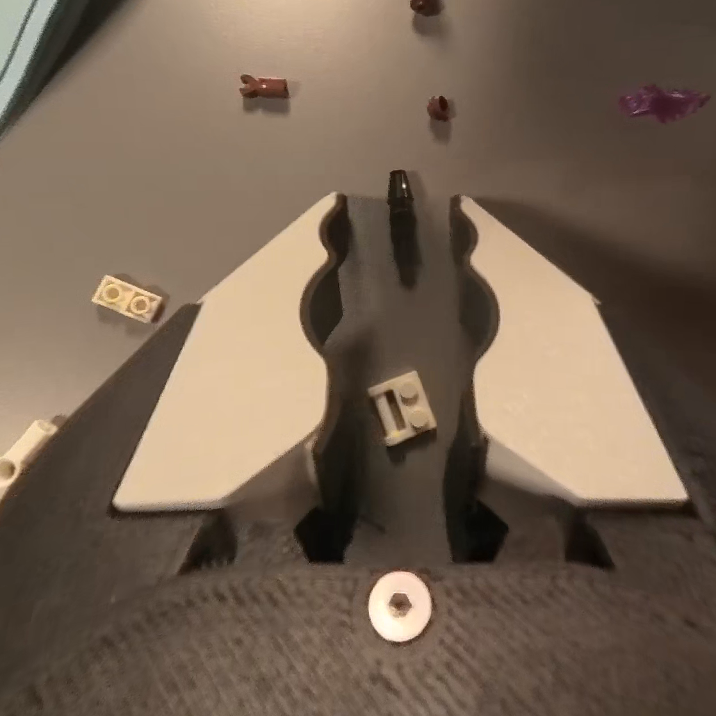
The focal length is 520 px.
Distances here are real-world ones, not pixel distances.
- Please estimate how far pixel [3, 460] lies from pixel [264, 367].
- 95 mm
- Please estimate how far pixel [559, 325] lies from pixel [218, 66].
- 133 mm
- Please estimate how far pixel [194, 219] lies from pixel [595, 447].
- 125 mm
- depth from camera for pixel [595, 447]
- 71 mm
- Pixel [3, 460] and pixel [301, 407]: which of them is farther from the lens?
- pixel [3, 460]
- Nearer to camera: pixel [194, 219], or pixel [559, 325]?
- pixel [559, 325]
- quick check: pixel [264, 367] or pixel [218, 66] closer to cam?
- pixel [264, 367]
